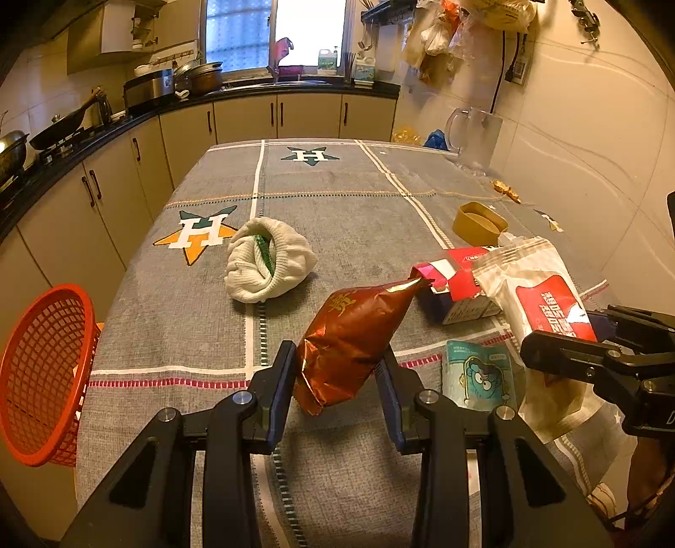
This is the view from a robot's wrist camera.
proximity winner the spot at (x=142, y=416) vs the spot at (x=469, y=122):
The spot at (x=142, y=416)
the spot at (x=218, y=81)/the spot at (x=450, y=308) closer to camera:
The spot at (x=450, y=308)
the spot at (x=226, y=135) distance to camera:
124.2 centimeters
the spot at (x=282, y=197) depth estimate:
31.6 centimeters
